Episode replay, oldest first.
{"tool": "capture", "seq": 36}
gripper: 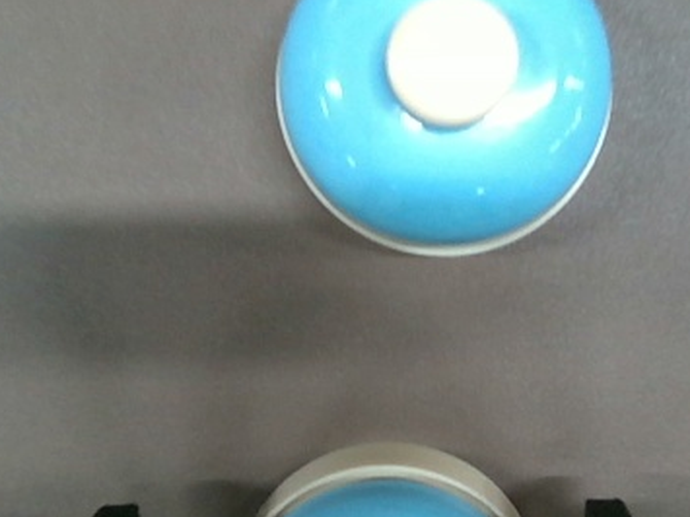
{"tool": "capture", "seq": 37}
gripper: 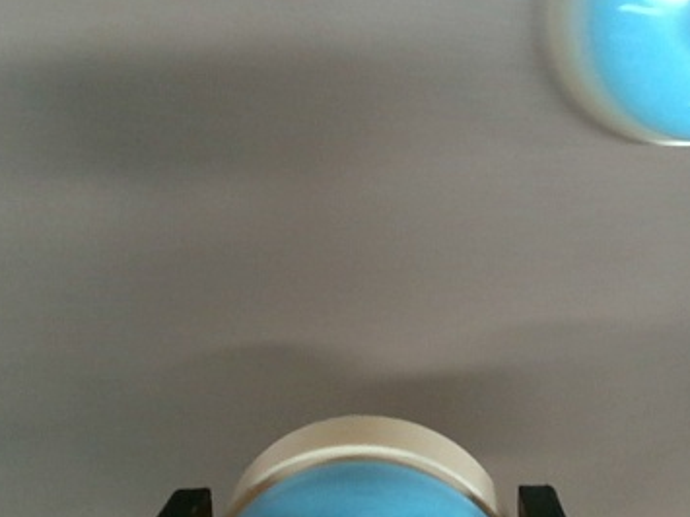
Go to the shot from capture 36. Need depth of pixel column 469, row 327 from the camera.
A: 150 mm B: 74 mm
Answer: A
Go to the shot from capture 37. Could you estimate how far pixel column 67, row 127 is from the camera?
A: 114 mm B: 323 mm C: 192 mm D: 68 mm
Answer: C
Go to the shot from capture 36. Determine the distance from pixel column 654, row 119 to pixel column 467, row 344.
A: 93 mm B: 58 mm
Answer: B
